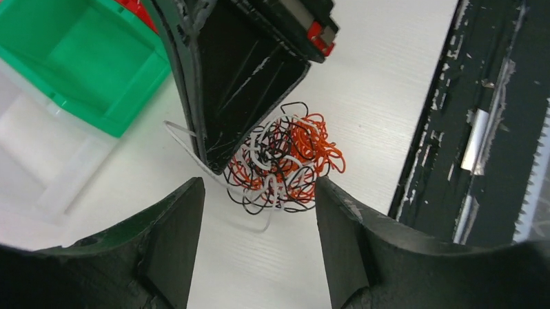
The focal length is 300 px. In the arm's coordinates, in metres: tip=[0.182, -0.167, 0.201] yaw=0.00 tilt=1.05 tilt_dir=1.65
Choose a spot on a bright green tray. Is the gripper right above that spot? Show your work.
Bright green tray: pixel (82, 47)
Where the gripper would land: (282, 188)
Gap right in the picture ≈ -0.262 m
Gap up in the picture ≈ 0.188 m
Picture right, in the arm's axes = (cos(yaw), sin(yaw)) = (cos(0.00), sin(0.00)) = (1.000, 0.000)
Picture up, in the arm's axes = (-sin(yaw), cos(yaw)) = (0.000, 1.000)
Move = gap right · picture right + gap up · picture up = -0.262 · (1.000, 0.000) + 0.188 · (0.000, 1.000) = (-0.262, 0.188) m
Target = tip + move = (0.182, -0.167) + (-0.262, 0.188) = (-0.080, 0.021) m
Length of the move = √((-0.262)² + 0.188²) = 0.322 m
Lined up (within 0.02 m)? 0.322 ≥ 0.02, so no
